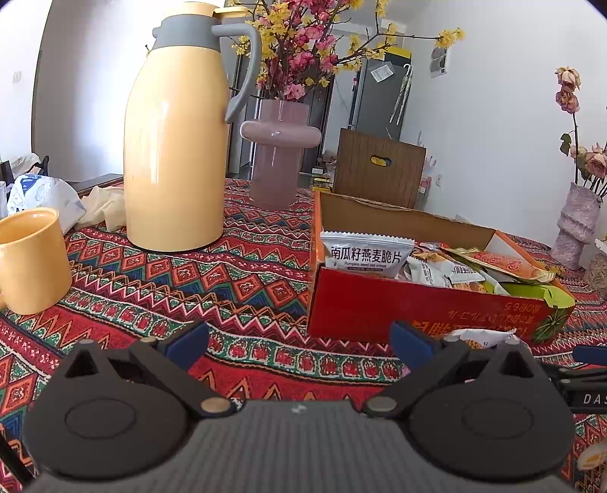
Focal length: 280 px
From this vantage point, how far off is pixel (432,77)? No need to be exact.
1.9 meters

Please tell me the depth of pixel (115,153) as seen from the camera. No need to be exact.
2.5 meters

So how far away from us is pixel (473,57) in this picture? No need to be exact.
1.2 meters

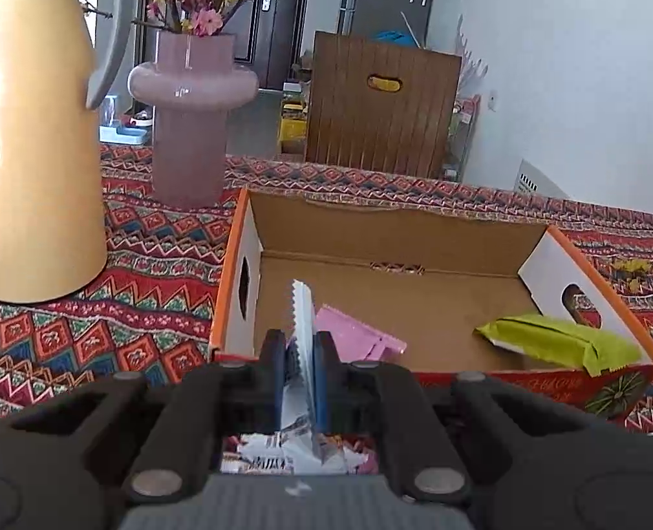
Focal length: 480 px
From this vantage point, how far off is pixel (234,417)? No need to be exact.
0.1 meters

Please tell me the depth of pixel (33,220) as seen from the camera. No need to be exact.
0.3 meters

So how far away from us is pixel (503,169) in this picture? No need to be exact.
1.8 meters

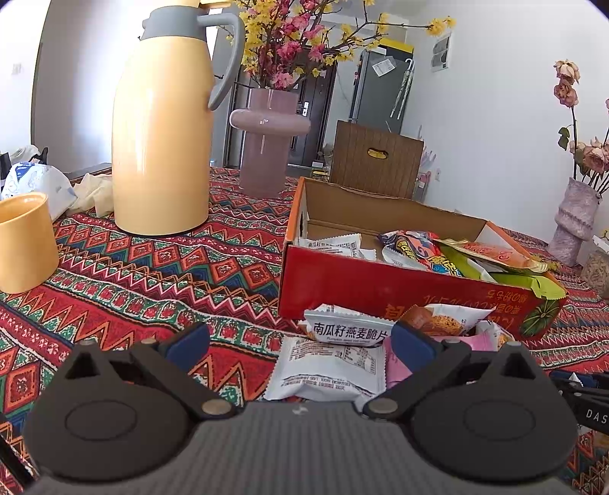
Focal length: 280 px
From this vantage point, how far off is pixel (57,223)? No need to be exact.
0.3 meters

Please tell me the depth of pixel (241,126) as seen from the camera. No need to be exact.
0.4 meters

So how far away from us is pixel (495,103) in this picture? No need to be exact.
1.1 meters

